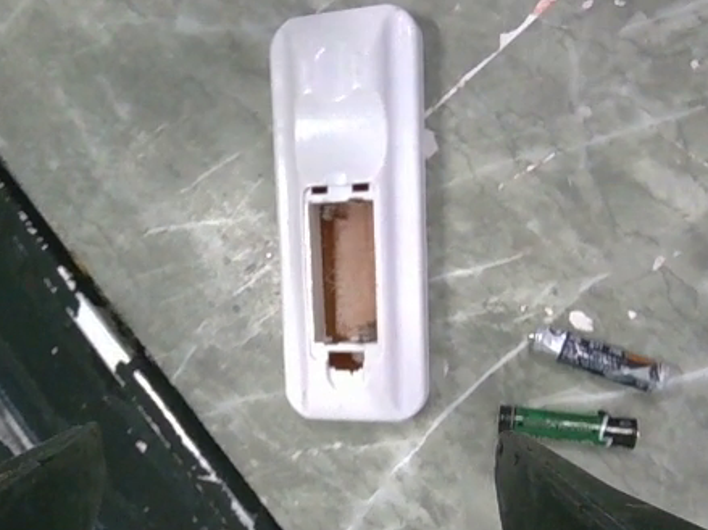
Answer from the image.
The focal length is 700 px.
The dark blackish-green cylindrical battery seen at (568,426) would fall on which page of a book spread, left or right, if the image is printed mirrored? left
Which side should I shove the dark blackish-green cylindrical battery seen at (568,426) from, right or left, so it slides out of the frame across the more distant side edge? right
